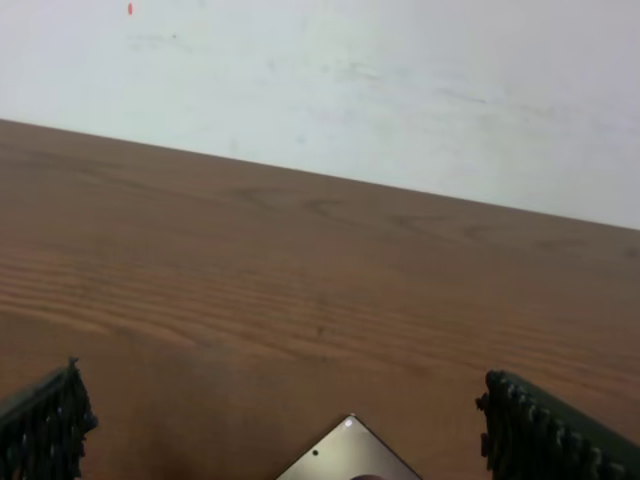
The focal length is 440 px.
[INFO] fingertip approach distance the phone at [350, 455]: 4in.
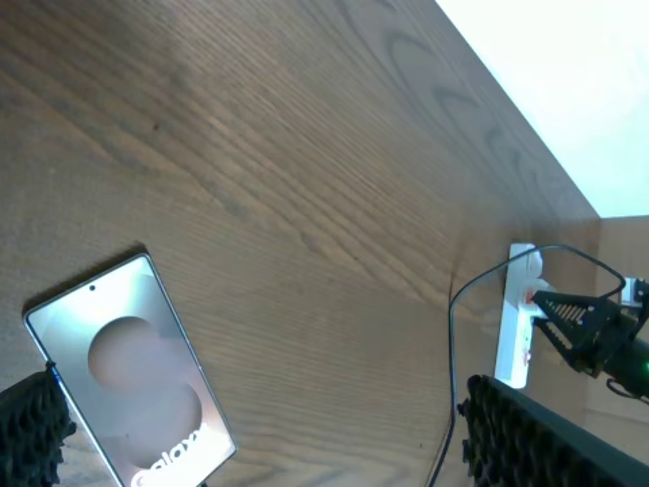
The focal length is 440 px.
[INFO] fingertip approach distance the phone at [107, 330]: 6in.
